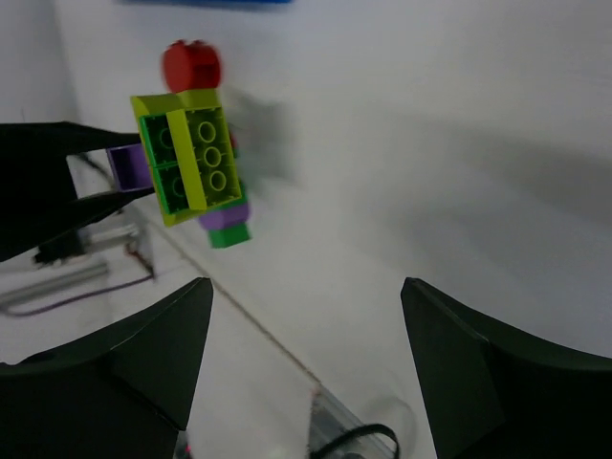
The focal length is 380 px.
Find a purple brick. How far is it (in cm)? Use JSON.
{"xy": [128, 162], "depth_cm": 27.3}
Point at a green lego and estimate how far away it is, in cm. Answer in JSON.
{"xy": [224, 238], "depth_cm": 37.2}
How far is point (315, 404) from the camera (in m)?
0.371
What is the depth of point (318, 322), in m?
0.339
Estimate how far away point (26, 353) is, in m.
1.037
